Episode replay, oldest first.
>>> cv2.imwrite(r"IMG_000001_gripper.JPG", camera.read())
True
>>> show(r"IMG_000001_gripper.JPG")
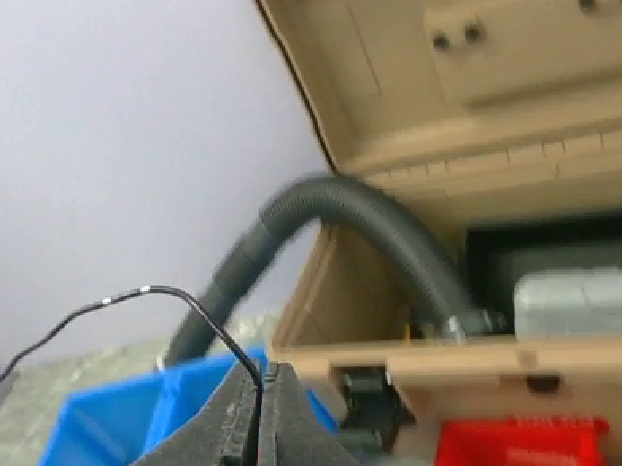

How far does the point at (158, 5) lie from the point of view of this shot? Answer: Roughly 0.687 m.
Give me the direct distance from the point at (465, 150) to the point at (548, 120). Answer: Roughly 0.079 m.
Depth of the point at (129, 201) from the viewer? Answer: Roughly 0.845 m.
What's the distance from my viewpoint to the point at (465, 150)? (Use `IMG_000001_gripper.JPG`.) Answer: Roughly 0.675 m.
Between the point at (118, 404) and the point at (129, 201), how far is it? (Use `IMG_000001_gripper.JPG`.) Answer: Roughly 0.248 m.
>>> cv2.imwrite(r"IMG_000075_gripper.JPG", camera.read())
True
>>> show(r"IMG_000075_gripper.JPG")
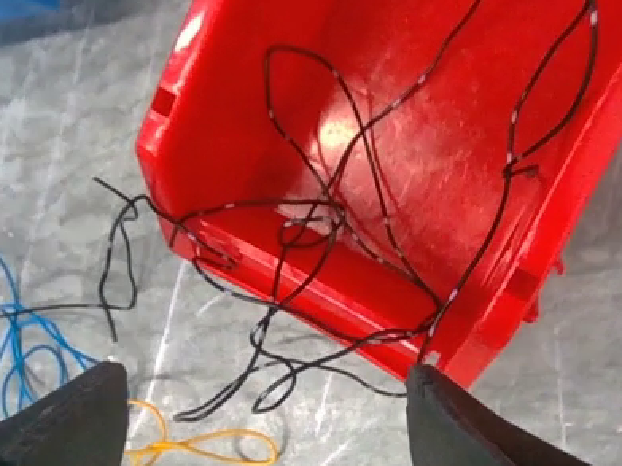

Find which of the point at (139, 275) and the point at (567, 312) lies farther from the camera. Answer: The point at (139, 275).
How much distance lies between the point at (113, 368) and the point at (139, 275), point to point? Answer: Roughly 0.170 m.
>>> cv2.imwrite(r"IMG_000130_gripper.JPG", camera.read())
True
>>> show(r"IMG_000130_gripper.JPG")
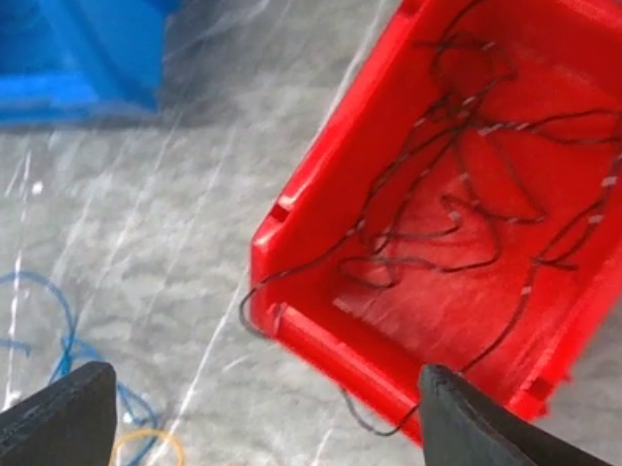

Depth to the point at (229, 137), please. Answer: Roughly 0.361 m.
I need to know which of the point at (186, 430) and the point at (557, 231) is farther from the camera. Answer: The point at (186, 430).
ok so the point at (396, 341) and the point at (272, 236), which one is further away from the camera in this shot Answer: The point at (396, 341).
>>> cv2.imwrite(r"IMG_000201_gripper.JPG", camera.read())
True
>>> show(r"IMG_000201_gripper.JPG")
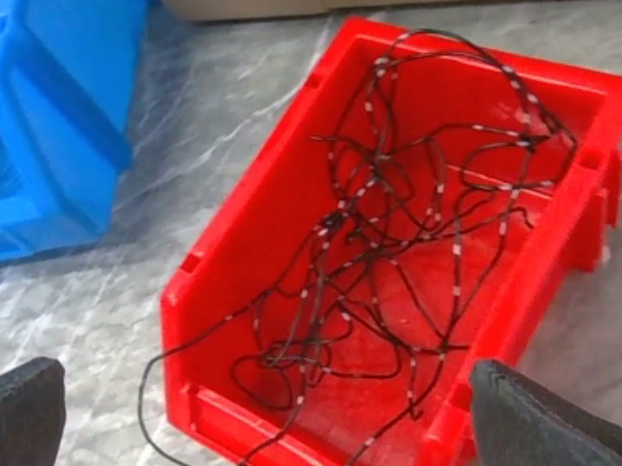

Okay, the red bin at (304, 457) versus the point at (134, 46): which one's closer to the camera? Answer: The red bin at (304, 457).
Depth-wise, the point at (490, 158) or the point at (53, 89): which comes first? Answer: The point at (490, 158).
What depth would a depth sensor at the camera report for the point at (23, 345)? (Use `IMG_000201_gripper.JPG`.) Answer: Roughly 0.367 m.
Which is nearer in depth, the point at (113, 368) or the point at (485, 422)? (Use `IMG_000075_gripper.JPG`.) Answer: The point at (485, 422).
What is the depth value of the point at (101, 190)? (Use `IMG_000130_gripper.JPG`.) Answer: Roughly 0.384 m.
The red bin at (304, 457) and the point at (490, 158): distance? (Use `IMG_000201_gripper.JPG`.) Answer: Roughly 0.145 m.
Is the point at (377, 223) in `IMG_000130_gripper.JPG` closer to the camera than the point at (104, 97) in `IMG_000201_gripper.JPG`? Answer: Yes.
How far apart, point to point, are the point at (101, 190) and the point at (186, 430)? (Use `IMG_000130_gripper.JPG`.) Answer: Roughly 0.141 m.
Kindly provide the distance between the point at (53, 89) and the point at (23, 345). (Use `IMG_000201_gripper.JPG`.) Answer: Roughly 0.138 m.
